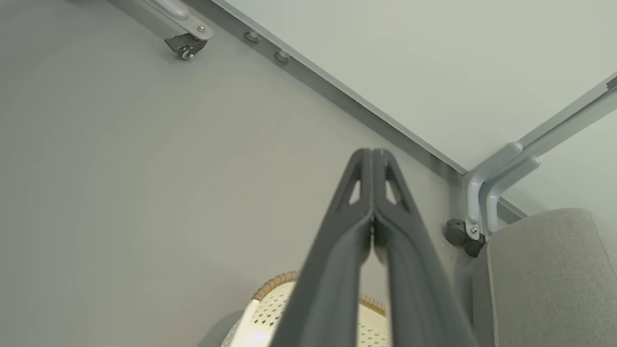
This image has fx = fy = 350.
<question>Measure how far point (601, 114) and point (48, 110) are from each other. Measure in cm. Leave out the unit.</question>
<answer>112.8</answer>
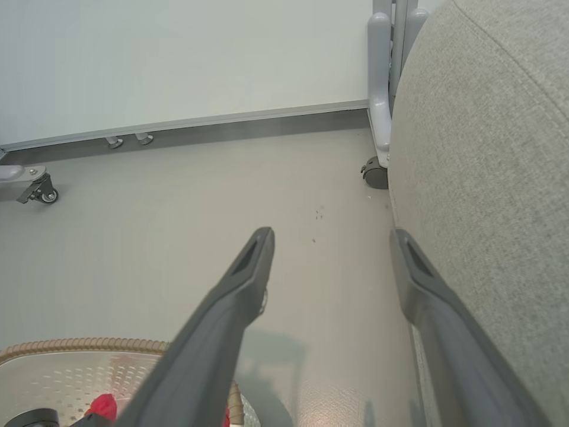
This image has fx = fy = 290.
<question>Measure how far point (349, 213) and point (361, 228) are from each other. Measure in cm. Leave out the unit.</question>
<answer>4.4</answer>
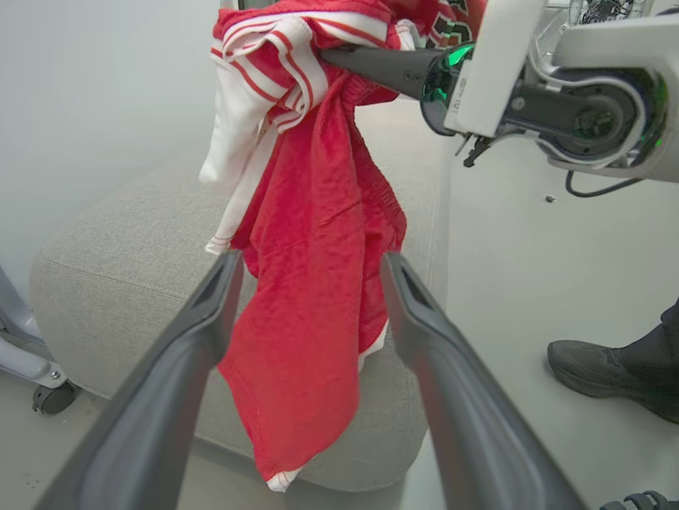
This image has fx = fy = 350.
<question>Measure how far point (226, 404) and point (30, 465) are from each other. Measure in cm. Leave out the unit.</question>
<answer>45.0</answer>
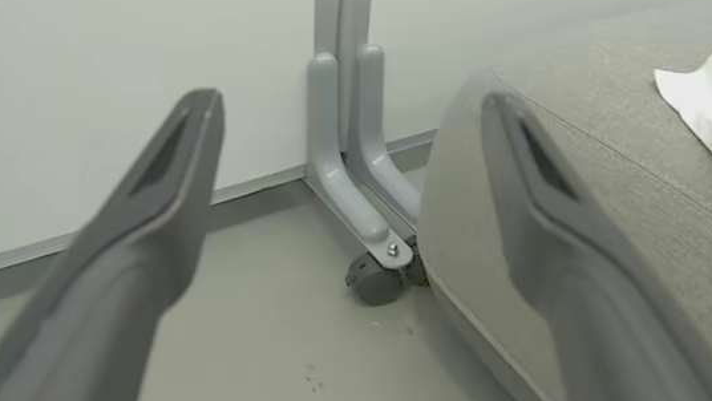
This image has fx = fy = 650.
<question>Measure how far point (401, 148) and point (100, 170) are from each other. Measure in cm. Leave out the unit.</question>
<answer>45.3</answer>
